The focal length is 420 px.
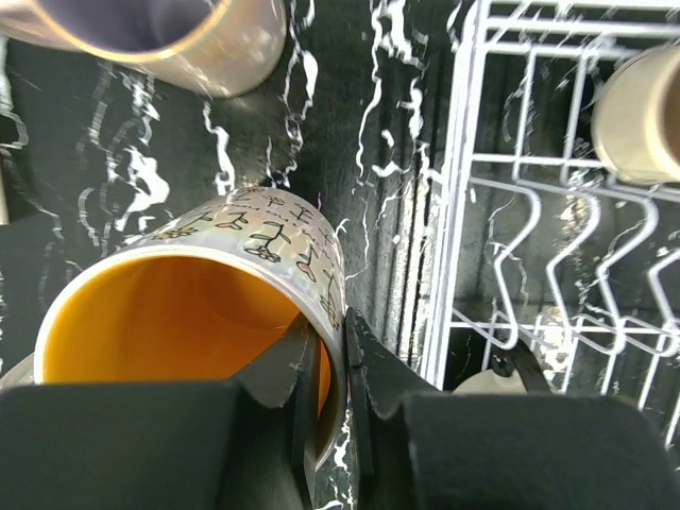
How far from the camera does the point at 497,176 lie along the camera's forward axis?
0.276m

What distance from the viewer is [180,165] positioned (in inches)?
10.84

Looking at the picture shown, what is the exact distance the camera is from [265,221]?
0.442ft

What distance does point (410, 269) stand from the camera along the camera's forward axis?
29.3cm

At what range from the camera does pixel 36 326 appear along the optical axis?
1.007 feet

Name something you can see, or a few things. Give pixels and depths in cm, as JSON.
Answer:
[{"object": "patterned grey-white cup", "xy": [271, 239], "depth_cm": 12.4}, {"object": "pale pink cup", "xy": [159, 37], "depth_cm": 25.5}]

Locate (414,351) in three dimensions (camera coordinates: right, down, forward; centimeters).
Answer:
(5.5, 6.9, 31.0)

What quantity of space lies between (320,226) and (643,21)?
248 millimetres

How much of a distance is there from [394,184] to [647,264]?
7.49 inches

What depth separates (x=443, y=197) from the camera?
0.280 m

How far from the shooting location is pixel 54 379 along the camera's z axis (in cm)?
11.2

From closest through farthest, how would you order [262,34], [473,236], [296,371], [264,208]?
1. [296,371]
2. [264,208]
3. [262,34]
4. [473,236]

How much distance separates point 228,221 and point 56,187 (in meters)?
0.225

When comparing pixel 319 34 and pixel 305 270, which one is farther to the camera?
pixel 319 34

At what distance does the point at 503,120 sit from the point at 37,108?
0.992 feet

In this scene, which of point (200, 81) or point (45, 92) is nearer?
point (200, 81)

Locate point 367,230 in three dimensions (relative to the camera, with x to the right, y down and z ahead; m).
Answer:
(0.018, -0.020, 0.286)

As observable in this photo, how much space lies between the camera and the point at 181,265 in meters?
0.168
